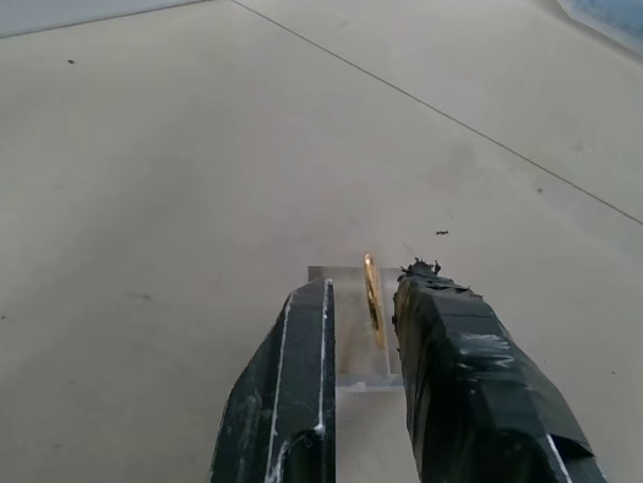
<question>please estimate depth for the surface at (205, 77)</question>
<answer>18.3 cm, roughly.</answer>
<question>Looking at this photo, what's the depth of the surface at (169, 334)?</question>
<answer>Approximately 12.4 cm.</answer>
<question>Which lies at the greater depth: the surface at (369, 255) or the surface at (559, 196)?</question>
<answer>I'd go with the surface at (559, 196).</answer>
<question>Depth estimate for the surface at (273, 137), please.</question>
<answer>Approximately 17.2 cm.</answer>
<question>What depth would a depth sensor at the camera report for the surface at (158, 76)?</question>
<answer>It's 17.8 cm away.</answer>
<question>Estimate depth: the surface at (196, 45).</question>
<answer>Around 19.1 cm.</answer>
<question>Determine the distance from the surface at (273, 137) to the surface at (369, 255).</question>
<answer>Roughly 5.7 cm.</answer>
